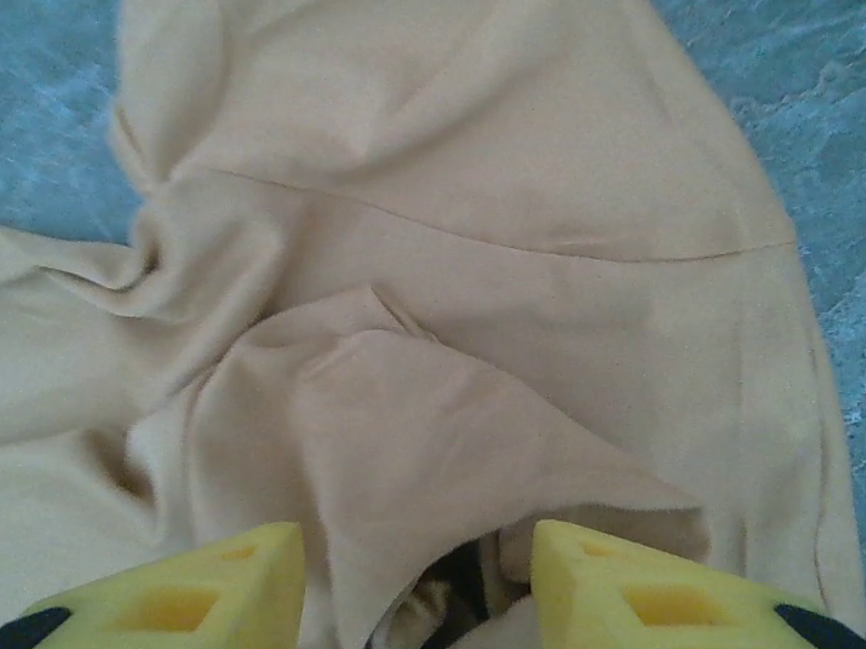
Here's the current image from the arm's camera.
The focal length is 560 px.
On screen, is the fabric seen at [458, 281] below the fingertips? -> No.
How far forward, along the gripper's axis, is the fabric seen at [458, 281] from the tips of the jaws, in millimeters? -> It's 81 millimeters.
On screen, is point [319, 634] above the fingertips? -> No.
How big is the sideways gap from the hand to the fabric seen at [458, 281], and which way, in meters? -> For the fabric seen at [458, 281]: 0.012 meters to the right.
